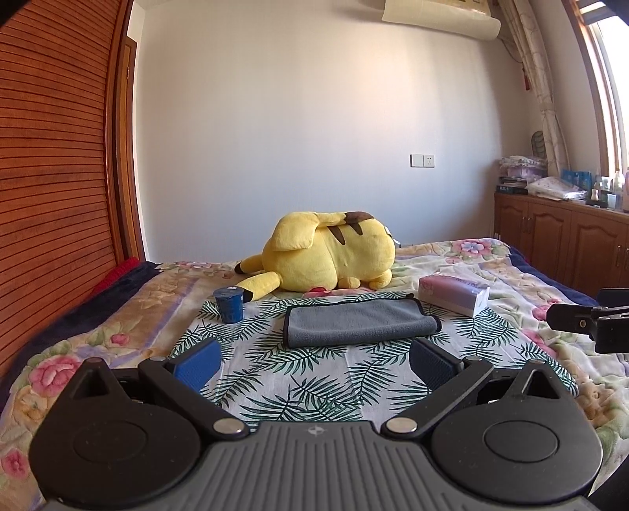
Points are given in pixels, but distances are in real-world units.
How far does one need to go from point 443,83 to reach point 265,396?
207.7 cm

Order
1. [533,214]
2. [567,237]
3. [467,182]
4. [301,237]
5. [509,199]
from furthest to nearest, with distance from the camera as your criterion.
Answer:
[467,182] > [509,199] > [533,214] > [567,237] > [301,237]

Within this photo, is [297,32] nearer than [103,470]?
No

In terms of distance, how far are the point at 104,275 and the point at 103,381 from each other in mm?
906

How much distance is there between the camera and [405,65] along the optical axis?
1.510 m

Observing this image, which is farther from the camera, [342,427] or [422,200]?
[422,200]

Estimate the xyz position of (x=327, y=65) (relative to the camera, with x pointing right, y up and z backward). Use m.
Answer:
(0.063, 1.303, -1.512)

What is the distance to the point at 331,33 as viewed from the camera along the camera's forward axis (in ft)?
4.700

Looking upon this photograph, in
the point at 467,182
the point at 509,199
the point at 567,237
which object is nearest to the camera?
the point at 567,237

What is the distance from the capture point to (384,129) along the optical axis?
1648 millimetres

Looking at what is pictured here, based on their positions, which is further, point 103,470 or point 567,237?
point 567,237

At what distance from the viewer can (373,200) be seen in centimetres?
177.9

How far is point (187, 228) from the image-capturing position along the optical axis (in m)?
1.790

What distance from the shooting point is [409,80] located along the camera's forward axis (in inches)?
60.86

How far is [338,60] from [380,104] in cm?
40.3

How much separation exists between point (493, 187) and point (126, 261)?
7.106 ft

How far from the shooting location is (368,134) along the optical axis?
1.657m

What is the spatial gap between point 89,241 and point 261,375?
68.9cm

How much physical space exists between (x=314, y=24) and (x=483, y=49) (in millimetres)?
1247

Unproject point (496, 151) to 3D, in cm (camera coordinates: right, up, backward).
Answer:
(126.4, 85.8, -166.0)

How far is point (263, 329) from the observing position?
1.889 feet

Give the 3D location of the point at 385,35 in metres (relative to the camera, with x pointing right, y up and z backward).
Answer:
(0.452, 1.581, -1.437)

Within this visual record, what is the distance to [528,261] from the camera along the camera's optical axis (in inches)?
57.33
